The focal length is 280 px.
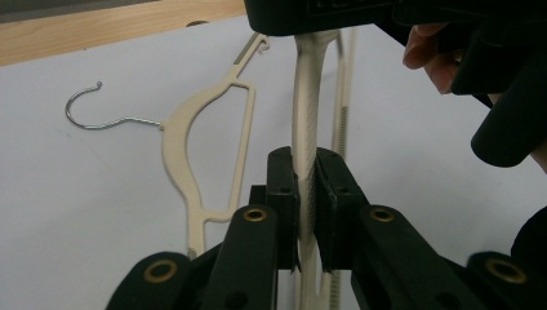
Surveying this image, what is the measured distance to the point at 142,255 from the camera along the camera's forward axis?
179 millimetres

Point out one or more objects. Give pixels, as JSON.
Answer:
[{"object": "spare hanger", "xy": [192, 149]}]

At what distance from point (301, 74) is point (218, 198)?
149mm

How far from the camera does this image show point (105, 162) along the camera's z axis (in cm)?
21.0

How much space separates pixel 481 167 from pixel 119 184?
354mm

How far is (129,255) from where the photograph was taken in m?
0.178

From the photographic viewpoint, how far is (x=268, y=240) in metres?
0.062

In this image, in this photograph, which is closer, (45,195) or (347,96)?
(45,195)

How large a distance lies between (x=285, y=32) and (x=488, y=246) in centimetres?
27.1

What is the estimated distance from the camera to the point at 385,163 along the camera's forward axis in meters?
0.275

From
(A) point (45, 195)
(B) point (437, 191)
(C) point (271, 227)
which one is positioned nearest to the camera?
(C) point (271, 227)

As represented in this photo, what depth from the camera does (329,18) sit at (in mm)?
81

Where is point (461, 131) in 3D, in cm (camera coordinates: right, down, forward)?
(22.5, -2.9, 33.3)

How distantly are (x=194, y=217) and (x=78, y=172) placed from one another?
0.091 metres

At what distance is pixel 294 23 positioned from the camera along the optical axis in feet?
0.269

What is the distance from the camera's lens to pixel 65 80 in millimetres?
246

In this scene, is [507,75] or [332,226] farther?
[507,75]

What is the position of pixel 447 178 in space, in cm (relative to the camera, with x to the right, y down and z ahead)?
(17.5, 2.4, 28.1)
